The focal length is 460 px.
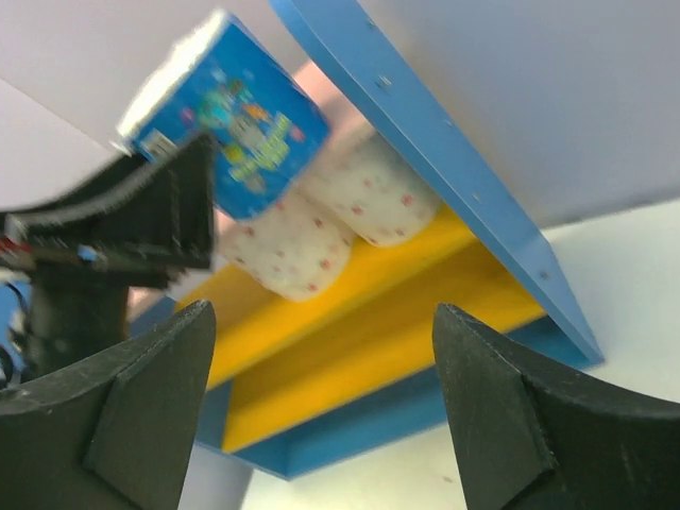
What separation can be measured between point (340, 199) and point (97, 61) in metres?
0.480

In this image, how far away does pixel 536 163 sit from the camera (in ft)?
1.910

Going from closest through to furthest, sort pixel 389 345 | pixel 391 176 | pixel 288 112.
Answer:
pixel 288 112, pixel 391 176, pixel 389 345

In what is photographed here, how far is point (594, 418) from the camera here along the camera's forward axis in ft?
0.200

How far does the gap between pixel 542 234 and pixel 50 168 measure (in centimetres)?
75.4

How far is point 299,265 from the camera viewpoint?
1.453ft

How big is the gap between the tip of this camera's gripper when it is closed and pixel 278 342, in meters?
0.339

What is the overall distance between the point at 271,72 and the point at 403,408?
505 mm

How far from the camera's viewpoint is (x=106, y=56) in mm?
625

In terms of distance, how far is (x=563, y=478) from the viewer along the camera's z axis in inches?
2.70

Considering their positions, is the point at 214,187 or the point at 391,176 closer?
the point at 214,187

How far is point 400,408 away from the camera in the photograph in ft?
2.144

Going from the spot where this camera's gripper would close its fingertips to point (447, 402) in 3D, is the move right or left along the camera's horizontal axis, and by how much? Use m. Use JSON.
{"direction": "right", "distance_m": 0.037}

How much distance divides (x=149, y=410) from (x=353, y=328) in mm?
523

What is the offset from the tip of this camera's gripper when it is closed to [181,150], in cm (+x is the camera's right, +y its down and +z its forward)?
(-8.6, -7.8, 11.3)

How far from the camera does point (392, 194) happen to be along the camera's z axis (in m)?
0.385

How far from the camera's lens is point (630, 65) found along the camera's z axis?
44.7 cm

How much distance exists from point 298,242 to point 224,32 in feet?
0.664

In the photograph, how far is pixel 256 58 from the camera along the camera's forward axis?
0.940 feet

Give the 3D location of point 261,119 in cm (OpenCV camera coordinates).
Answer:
(-4.9, -8.6, 29.0)

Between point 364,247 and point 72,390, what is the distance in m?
0.390

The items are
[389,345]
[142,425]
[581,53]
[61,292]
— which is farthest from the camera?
[389,345]

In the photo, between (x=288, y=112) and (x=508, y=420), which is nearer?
(x=508, y=420)

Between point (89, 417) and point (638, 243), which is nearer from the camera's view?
point (89, 417)

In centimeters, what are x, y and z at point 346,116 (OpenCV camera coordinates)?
(0.5, -9.8, 32.7)

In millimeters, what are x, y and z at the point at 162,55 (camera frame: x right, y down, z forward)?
(-235, -264, 602)

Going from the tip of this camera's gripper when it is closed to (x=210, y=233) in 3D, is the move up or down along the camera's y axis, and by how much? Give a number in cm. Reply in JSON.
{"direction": "up", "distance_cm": 3.1}
